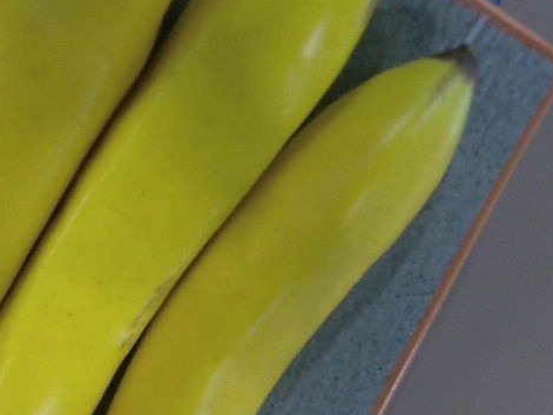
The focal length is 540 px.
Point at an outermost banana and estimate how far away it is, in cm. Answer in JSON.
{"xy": [353, 178], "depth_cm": 13.1}
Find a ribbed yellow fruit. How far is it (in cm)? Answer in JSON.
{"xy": [38, 65], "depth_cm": 11.3}
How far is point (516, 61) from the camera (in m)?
0.150
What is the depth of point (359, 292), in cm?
17.6
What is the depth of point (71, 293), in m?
0.132
